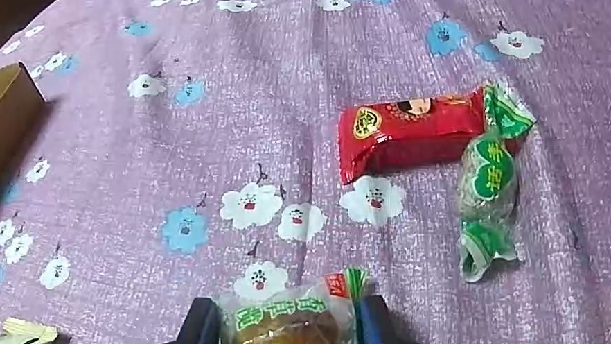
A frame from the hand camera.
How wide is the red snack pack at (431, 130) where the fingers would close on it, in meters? 0.025 m.
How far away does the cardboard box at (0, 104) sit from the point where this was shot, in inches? 9.5 in.
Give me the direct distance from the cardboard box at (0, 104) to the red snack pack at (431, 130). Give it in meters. 0.269 m.
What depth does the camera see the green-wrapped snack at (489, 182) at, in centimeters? 12.5 cm.
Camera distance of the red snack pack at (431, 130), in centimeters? 14.7 cm.
